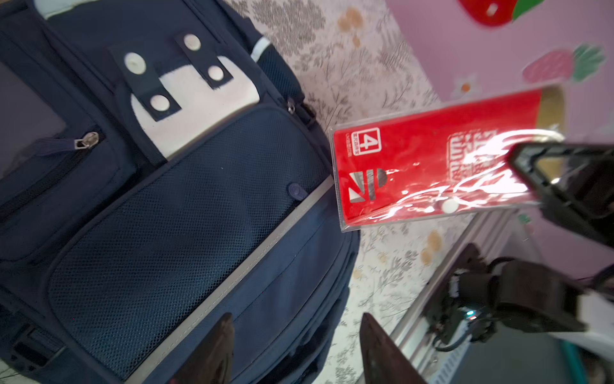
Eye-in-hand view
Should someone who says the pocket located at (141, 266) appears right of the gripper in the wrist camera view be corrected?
Yes

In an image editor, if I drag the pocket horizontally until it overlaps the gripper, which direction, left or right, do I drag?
Right

